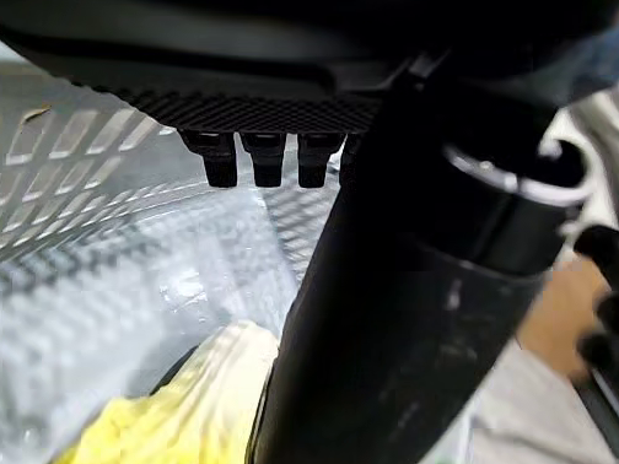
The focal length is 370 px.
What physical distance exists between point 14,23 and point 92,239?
277mm

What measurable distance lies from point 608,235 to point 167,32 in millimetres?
181

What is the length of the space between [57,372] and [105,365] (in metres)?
0.030

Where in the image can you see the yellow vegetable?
(168,435)

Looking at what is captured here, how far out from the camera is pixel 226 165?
0.147 metres

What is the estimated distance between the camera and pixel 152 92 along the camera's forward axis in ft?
0.205

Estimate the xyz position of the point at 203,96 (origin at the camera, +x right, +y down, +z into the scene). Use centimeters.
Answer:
(-1.9, -2.4, 6.5)

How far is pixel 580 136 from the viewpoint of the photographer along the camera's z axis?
0.514 ft

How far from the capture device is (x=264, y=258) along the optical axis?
39.1 centimetres

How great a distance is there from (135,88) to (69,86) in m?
0.100

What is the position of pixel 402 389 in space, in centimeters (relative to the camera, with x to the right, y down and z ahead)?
(1.6, 2.7, 6.5)

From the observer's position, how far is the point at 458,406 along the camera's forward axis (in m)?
0.068

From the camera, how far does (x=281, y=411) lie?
0.273 ft

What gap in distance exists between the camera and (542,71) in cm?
5.1

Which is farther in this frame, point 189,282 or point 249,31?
point 189,282

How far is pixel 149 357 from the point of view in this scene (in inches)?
11.30

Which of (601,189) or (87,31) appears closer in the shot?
(87,31)
